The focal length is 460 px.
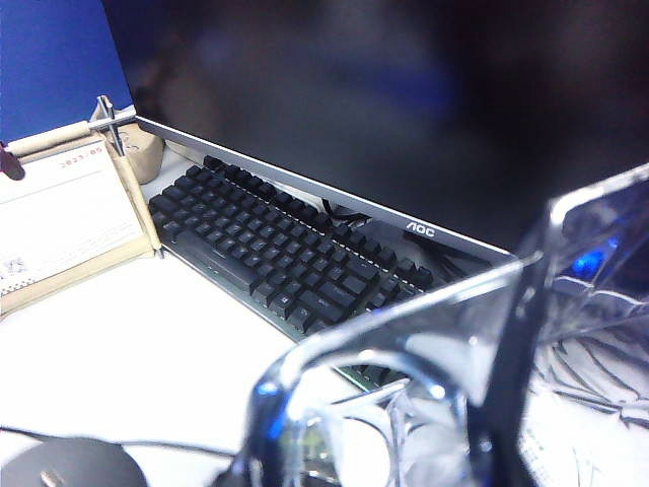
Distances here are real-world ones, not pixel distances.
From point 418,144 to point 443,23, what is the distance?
0.284ft

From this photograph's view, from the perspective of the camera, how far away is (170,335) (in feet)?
1.546

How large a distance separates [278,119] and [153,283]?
0.248 m

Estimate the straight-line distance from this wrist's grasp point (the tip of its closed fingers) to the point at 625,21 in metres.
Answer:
0.254

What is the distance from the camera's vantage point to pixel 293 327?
1.478ft

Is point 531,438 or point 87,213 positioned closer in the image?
point 531,438

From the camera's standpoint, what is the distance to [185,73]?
406 millimetres

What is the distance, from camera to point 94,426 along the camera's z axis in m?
0.407

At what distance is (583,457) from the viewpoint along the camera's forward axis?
403 millimetres

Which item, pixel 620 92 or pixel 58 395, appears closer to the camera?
pixel 620 92

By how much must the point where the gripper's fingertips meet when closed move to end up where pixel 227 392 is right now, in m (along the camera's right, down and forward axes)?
(-0.087, 0.103, 0.337)

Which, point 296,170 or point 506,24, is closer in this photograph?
point 506,24

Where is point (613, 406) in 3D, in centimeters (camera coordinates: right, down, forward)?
(26.3, 15.3, 43.1)

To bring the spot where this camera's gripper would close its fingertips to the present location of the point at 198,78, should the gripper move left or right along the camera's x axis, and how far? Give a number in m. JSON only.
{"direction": "left", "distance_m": 0.106}

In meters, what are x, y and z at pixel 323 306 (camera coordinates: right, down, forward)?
(-0.006, 0.064, 0.451)

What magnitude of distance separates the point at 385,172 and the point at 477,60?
11.5cm

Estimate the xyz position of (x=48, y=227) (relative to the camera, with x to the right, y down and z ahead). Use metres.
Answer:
(-0.277, -0.014, 0.455)

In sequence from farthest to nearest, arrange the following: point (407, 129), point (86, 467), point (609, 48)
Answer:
point (407, 129) > point (609, 48) > point (86, 467)

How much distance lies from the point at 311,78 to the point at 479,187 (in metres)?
0.148

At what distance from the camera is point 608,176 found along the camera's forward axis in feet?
0.939

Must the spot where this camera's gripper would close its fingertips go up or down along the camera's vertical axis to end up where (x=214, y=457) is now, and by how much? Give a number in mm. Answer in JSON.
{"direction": "down", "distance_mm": 145}

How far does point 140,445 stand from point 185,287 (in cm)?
16.9

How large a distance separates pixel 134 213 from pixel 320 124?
0.798ft

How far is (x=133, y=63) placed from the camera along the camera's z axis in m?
0.426

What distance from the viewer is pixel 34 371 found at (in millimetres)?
440

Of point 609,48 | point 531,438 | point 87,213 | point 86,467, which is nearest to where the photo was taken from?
point 86,467

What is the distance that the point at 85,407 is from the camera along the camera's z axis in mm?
418
